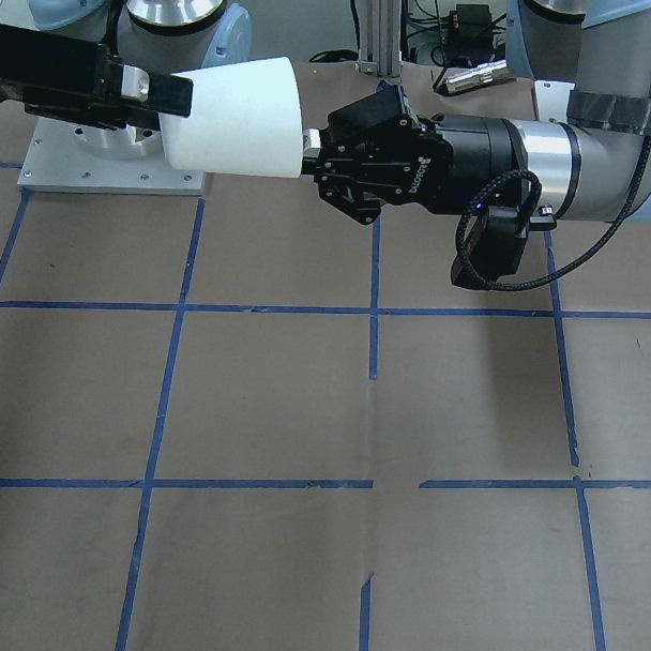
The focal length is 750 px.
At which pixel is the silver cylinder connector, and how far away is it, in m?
(487, 73), 1.185 m
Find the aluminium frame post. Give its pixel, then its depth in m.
(380, 3), 1.092 m
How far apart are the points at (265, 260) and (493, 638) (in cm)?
56.1
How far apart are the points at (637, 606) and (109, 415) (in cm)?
63.6
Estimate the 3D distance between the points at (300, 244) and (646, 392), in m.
0.50
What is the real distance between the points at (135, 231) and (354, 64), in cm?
43.9
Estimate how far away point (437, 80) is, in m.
1.17
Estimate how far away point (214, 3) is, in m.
0.87
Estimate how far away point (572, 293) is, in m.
1.00
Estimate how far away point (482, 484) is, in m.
0.86
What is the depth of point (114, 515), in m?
0.82
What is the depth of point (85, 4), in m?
0.88
